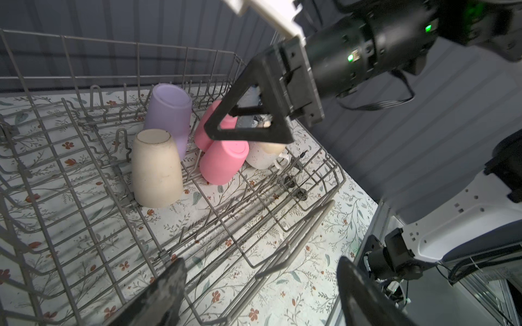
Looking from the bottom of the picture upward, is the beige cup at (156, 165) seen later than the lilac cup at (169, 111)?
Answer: no
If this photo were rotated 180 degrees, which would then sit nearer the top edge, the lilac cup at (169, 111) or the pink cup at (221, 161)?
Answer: the pink cup
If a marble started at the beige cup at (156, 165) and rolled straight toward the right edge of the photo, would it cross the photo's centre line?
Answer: yes
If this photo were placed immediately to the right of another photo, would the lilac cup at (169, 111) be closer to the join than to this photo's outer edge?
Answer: yes
